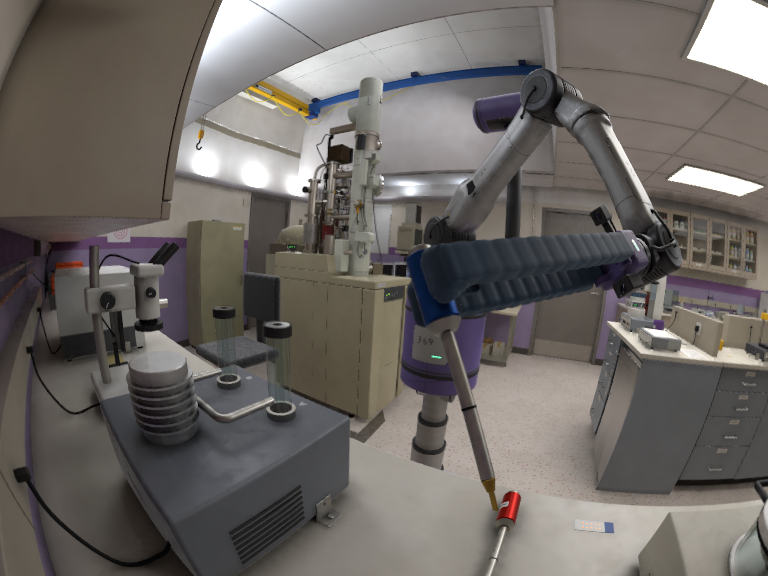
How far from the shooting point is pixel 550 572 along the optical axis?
0.792 ft

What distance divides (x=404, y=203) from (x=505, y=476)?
4262 mm

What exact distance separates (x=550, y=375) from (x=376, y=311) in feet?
8.523

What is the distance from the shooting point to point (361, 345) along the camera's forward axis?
218.9cm

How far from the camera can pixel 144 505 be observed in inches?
9.79

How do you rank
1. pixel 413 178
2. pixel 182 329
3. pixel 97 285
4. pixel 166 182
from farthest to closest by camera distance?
1. pixel 413 178
2. pixel 182 329
3. pixel 97 285
4. pixel 166 182

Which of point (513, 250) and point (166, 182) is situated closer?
point (513, 250)

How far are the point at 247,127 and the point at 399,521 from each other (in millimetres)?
5005

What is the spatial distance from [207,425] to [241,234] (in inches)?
145.14

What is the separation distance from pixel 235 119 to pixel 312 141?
1529 millimetres

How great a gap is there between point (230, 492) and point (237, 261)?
3774 mm

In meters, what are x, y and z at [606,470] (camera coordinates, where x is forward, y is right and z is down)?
(1.280, 1.363, 1.118)

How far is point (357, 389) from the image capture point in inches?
88.42

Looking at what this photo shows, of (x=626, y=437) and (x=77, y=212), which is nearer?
(x=77, y=212)

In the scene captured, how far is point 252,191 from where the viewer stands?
4205mm

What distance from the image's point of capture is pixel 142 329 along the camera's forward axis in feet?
1.976

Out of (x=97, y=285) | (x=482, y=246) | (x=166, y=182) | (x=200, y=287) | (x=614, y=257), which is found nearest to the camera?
(x=482, y=246)

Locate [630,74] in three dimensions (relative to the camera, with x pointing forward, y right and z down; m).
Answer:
(1.005, 1.383, -1.198)

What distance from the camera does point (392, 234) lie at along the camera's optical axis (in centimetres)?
508.5

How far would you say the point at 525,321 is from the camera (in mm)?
4116

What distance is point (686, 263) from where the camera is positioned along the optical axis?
102.86 inches

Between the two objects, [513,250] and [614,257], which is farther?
[614,257]

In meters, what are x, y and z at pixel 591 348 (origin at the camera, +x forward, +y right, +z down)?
(3.662, 3.010, 0.878)
